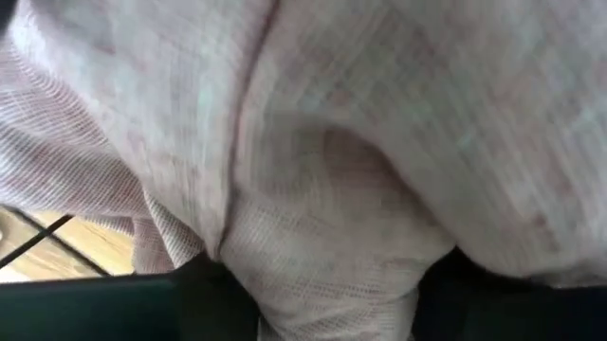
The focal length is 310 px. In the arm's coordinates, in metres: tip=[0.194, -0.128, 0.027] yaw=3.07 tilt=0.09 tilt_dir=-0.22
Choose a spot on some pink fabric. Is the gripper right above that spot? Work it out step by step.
Pink fabric: pixel (322, 170)
Spot straight below the gripper: (333, 227)
Error right in the image ≈ -0.003 m
Error up in the image ≈ 0.035 m
Image right, in the arm's axes = (cos(yaw), sin(yaw)) = (cos(3.07), sin(3.07)) = (-0.997, 0.072)
Image up, in the arm's axes = (-sin(yaw), cos(yaw)) = (-0.072, -0.997)
Move = error right × image right + error up × image up = -0.003 × (-0.997, 0.072) + 0.035 × (-0.072, -0.997) = (0.000, -0.035) m
Target = tip + move = (0.194, -0.128) + (0.000, -0.035) = (0.194, -0.163) m
Length of the move = √(0.000² + (-0.035)²) = 0.035 m
Lined up (within 0.02 m)? 0.035 ≥ 0.02, so no
